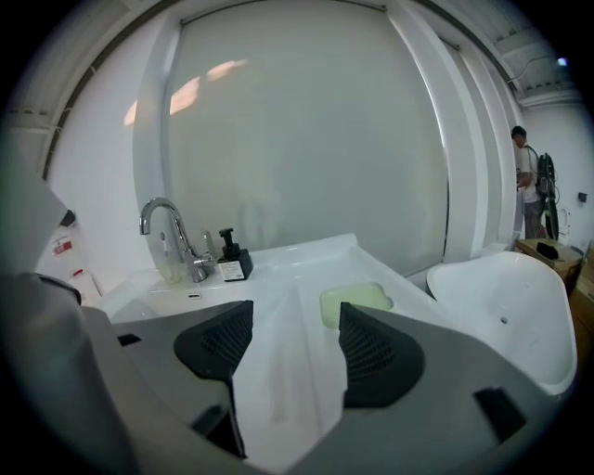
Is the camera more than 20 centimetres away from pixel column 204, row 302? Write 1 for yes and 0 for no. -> 1
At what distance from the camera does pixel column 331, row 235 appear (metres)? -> 0.582 metres
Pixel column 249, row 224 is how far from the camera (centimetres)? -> 54.8 centimetres
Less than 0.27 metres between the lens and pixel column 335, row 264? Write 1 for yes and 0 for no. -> 0
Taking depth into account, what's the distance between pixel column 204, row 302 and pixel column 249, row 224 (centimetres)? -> 32.8 centimetres
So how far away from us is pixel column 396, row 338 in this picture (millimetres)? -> 43 millimetres
